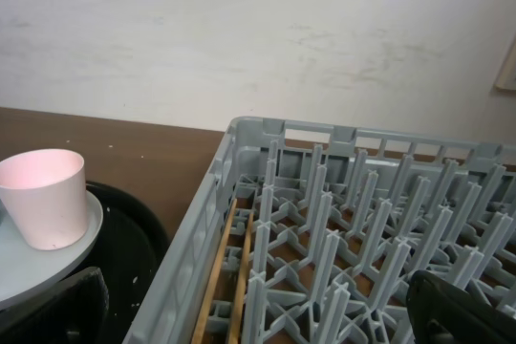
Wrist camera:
Input: The wooden stick seen at (x=203, y=316) is how far from the camera? Use inches. No need to be exact. Say it as you would aloud.
Output: Ten inches.
Input: Can you estimate how long the pink cup seen at (x=37, y=178) is? Use inches. No need to be exact. Say it as you would aloud.
Output: Four inches.
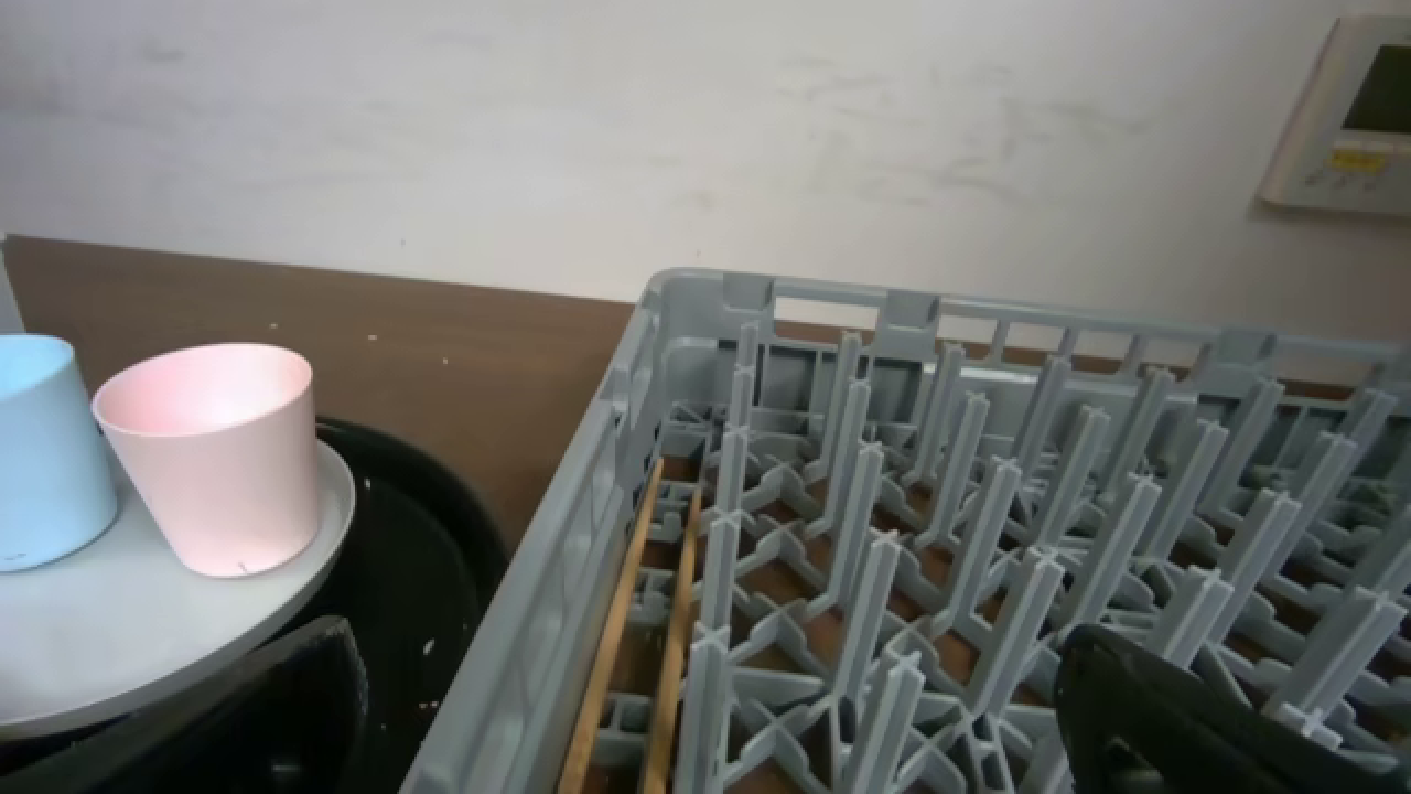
Input: The wooden stick seen at (x=585, y=728) is how far from the camera? Use inches. No need to be exact. Say it as you would aloud.
Output: Ten inches.
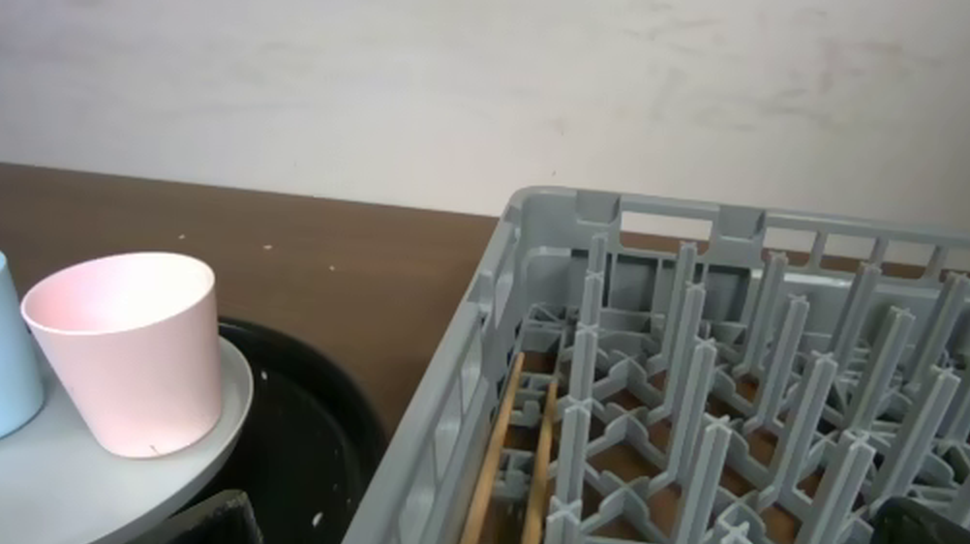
Input: The pink cup seen at (x=121, y=366) is how far from the camera? Use inches. No need to be exact. Say it as you would aloud.
Output: Eleven inches.
